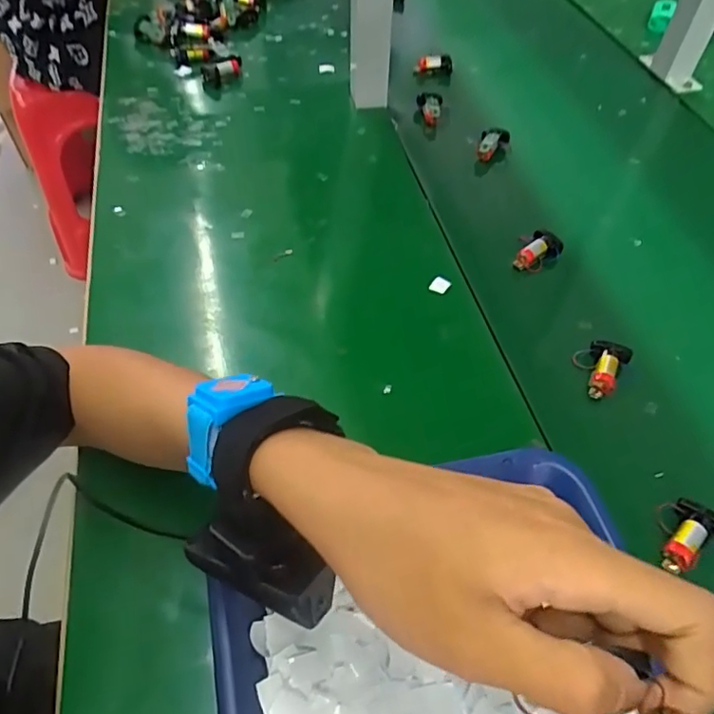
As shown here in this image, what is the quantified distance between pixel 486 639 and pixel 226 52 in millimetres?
791

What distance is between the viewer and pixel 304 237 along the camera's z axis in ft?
1.849

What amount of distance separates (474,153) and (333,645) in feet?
1.893

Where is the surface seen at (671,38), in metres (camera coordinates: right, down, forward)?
(0.424, -0.429, 0.758)

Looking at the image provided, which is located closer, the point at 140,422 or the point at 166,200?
the point at 140,422

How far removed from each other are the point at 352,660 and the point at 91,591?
0.527 feet

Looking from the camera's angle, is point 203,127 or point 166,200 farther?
point 203,127

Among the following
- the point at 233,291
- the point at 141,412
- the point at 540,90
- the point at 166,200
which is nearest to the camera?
the point at 141,412

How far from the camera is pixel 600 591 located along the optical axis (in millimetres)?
170

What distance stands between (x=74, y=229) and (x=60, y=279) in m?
0.184

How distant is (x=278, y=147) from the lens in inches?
26.07

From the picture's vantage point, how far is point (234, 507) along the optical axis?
239 mm

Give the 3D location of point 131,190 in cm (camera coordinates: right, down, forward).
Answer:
(-23.3, -17.3, 58.3)

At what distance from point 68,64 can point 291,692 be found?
1186 mm

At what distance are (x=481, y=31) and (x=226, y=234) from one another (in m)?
0.586

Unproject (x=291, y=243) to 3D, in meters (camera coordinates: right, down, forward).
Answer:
(-0.065, -0.112, 0.555)

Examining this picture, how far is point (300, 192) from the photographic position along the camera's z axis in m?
0.605

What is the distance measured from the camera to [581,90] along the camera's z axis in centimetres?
74.9

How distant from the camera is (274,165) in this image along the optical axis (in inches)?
25.08

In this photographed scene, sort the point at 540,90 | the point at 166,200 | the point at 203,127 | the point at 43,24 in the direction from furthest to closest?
the point at 43,24 > the point at 540,90 > the point at 203,127 > the point at 166,200

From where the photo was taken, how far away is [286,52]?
0.784 meters

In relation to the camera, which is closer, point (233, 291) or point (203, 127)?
point (233, 291)

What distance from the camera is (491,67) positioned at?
2.587 feet
